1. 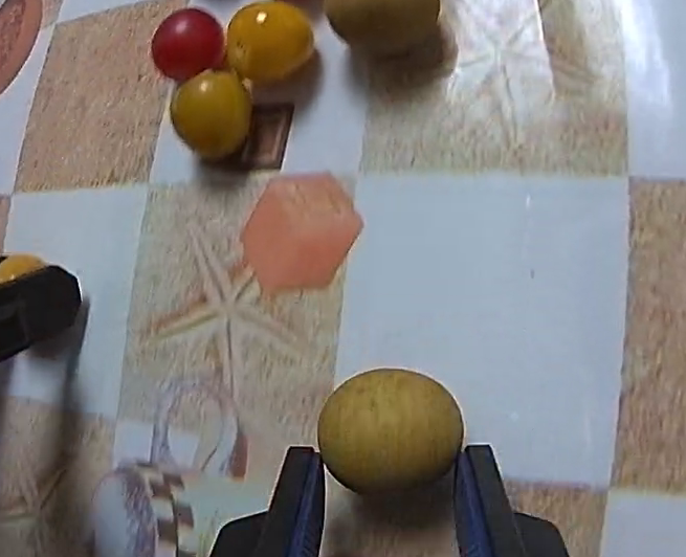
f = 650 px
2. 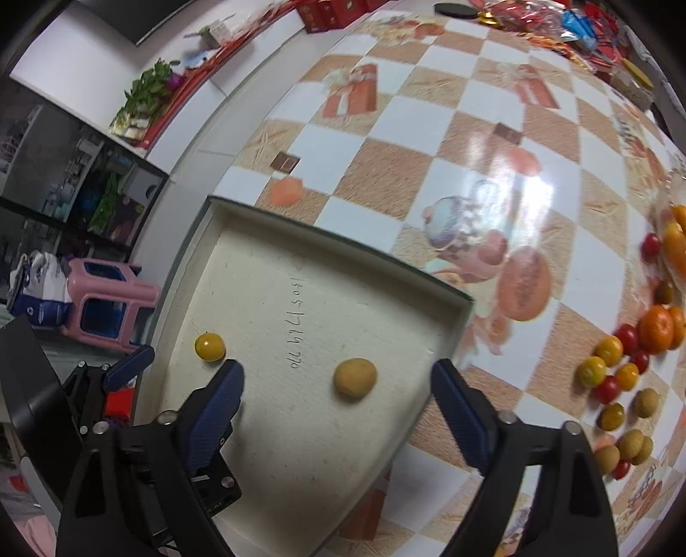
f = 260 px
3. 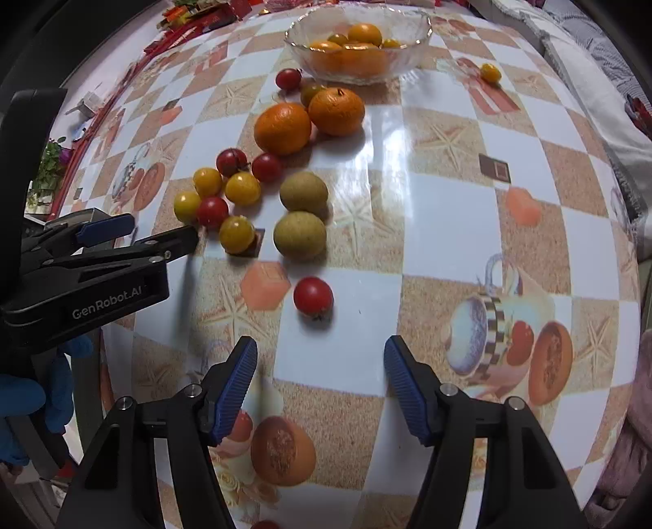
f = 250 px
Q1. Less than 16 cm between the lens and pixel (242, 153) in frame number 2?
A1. Nope

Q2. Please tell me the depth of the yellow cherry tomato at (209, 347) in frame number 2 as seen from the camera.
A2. Looks like 18.1 cm.

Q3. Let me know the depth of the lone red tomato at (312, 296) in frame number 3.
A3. Roughly 12.0 cm from the viewpoint.

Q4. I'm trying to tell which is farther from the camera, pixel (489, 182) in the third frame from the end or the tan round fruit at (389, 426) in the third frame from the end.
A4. Pixel (489, 182) in the third frame from the end is the more distant one.

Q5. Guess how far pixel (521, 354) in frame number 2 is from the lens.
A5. Maybe 13.7 cm.

